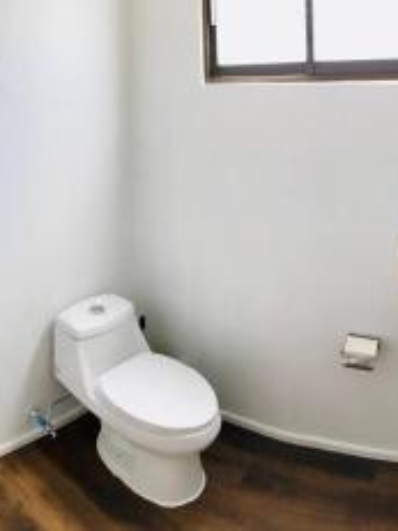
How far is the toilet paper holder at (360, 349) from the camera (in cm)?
279.5
